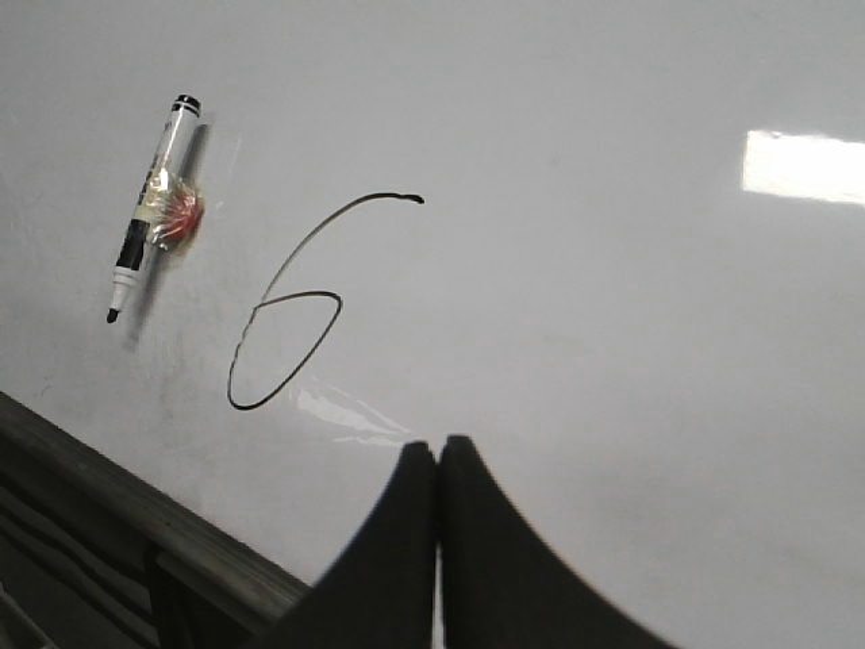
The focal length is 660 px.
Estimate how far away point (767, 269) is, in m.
0.234
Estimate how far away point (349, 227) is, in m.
0.334
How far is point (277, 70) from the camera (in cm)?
40.2
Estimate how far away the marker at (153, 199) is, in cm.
38.8
